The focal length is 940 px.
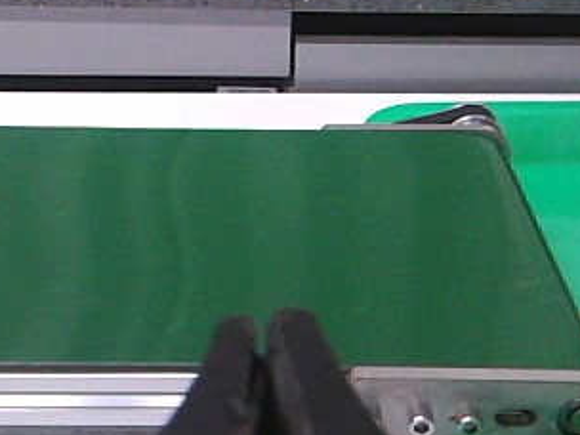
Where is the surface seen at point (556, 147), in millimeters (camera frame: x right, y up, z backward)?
(144, 38, -514)

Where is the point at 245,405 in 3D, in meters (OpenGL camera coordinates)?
(-0.004, -0.018, -0.091)

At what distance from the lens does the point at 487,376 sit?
0.897 ft

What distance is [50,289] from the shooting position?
0.998 feet

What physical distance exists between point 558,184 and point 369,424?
0.435m

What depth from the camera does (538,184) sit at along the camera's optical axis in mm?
500

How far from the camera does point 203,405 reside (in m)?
0.091

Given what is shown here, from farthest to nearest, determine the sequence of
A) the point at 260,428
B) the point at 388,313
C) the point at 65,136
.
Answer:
1. the point at 65,136
2. the point at 388,313
3. the point at 260,428

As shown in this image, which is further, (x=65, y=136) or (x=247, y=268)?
(x=65, y=136)

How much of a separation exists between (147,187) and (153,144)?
0.035 meters

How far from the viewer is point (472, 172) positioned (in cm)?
37.5

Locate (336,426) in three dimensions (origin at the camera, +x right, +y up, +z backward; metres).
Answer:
(0.004, -0.019, -0.087)

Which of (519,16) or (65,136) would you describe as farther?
(519,16)

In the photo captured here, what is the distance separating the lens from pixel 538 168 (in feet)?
1.682

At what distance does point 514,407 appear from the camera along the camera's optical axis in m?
0.276

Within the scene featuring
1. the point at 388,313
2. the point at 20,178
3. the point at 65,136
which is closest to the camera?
the point at 388,313

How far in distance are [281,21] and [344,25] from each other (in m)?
0.041

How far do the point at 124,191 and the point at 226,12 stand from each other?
246 millimetres

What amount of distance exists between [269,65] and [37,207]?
11.16 inches

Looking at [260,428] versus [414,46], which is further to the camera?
[414,46]

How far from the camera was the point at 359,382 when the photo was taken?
273mm

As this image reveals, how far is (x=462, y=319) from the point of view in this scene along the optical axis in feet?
0.971

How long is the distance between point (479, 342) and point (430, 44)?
0.343 m
